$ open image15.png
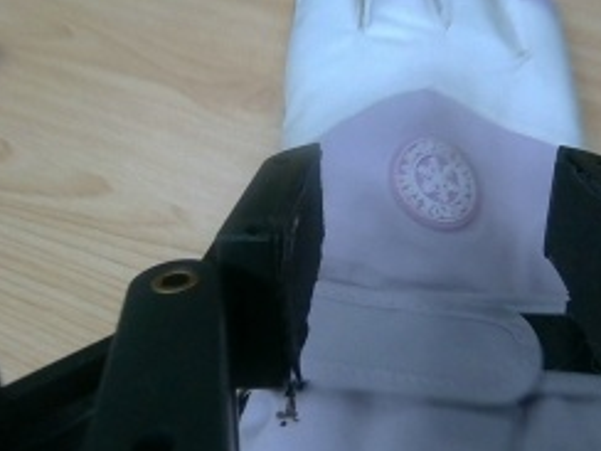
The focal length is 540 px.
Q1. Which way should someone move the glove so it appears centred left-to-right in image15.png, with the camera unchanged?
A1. left

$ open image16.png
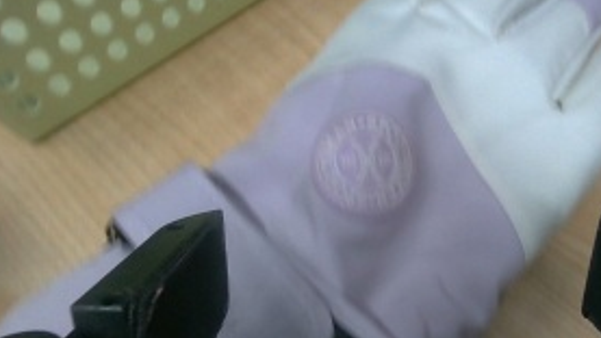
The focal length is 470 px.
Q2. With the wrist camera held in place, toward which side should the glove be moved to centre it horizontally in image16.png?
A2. left

